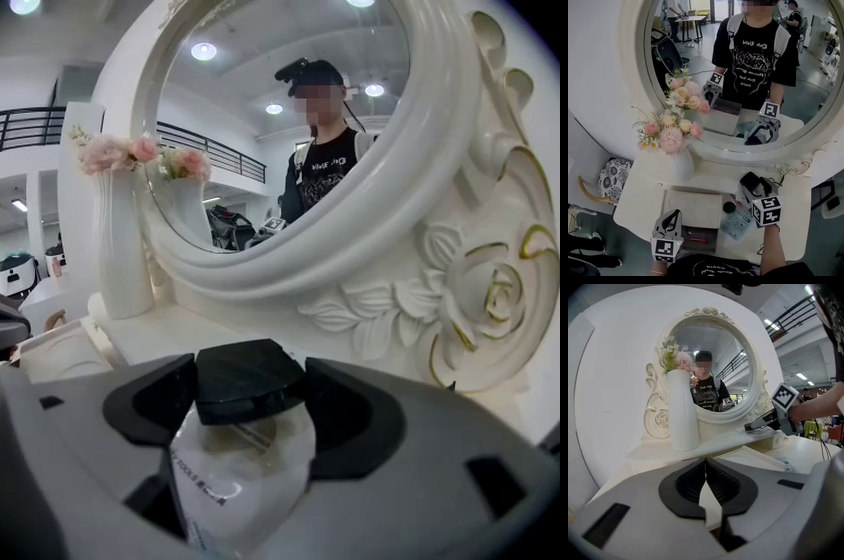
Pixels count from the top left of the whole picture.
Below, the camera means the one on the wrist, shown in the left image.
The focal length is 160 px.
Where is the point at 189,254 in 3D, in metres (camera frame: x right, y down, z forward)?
(-0.115, -0.034, 0.190)

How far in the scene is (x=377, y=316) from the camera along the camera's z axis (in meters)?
0.116

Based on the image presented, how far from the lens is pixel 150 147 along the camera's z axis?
0.497ft

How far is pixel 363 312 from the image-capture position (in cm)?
12.0

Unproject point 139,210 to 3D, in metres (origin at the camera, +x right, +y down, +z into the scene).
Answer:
(-0.231, -0.120, 0.205)

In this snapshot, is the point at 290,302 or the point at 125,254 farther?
the point at 125,254

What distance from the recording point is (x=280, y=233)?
0.413ft

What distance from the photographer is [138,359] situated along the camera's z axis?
132 millimetres

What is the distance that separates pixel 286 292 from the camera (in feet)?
0.439

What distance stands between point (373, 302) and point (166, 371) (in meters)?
0.137

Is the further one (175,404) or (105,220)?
(105,220)

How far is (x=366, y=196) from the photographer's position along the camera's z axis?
0.295 feet

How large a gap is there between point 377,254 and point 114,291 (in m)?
0.320

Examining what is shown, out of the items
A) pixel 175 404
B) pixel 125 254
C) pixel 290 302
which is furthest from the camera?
pixel 125 254

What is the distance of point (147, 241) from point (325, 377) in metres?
0.298

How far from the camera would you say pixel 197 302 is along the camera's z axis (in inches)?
8.72

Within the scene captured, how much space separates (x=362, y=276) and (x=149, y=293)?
30.5 cm
